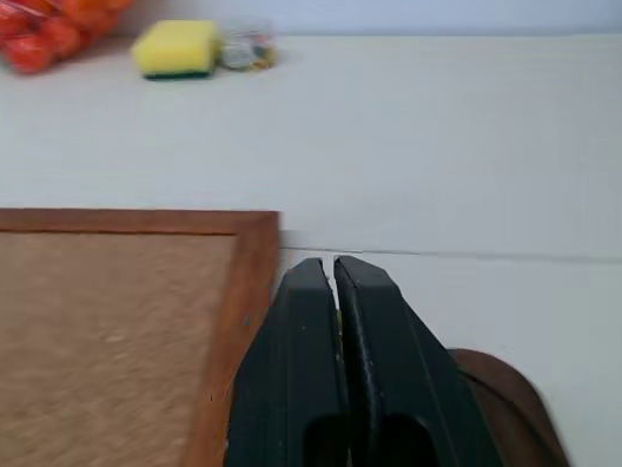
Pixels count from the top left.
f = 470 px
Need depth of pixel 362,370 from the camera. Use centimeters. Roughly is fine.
7
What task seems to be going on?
A gripper with its jaws nearly closed is over a white surface, perhaps handling something, but the exact task isn't clear.
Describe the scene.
A dark gripper reaches over a white surface, with a wood-framed brown board at the left and a rounded brown object at the lower right. In the blurry background are a yellow sponge-like block with a dark green base, a small clear item with colorful bits, and some red and orange round items that seem to be in a bag.
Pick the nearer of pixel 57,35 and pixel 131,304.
pixel 131,304
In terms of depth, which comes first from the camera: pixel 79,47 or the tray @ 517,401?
tray @ 517,401
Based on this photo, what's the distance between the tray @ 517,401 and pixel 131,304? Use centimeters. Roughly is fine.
14
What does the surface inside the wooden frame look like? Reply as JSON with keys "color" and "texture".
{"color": "brown", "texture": "speckled, cork-like"}
